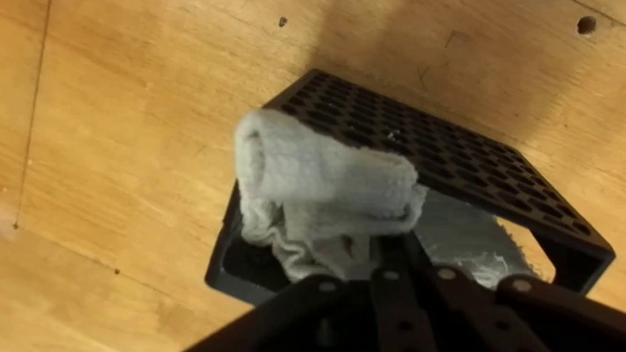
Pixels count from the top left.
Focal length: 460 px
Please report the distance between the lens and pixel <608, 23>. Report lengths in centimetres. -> 25.2 cm
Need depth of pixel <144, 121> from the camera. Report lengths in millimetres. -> 313 mm
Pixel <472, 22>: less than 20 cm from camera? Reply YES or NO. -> NO
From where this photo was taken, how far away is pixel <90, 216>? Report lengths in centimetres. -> 34.7 cm
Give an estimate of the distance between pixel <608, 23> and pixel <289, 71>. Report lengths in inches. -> 7.1 in
